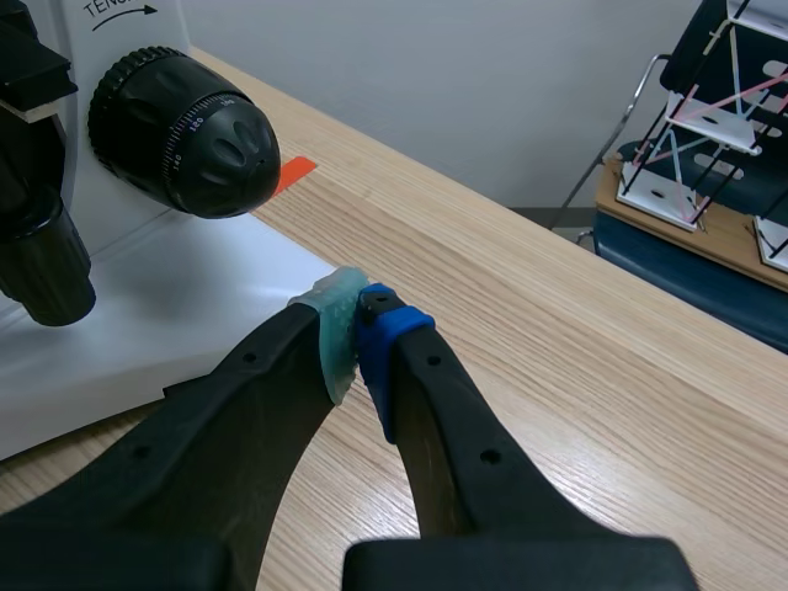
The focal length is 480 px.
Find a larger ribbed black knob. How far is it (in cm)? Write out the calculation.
Location: (174, 128)
Edge pixels: (100, 83), (273, 191)
Size in the image = √((273 - 100)² + (191 - 83)²) = 204 px
True size ≈ 7.0 cm
Distance from the camera = focal length · true size / size in the image = 480 · 7.0 / 204 = 16.5 cm
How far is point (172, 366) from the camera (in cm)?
21.9
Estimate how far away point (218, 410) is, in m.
0.075
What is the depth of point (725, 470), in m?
0.274
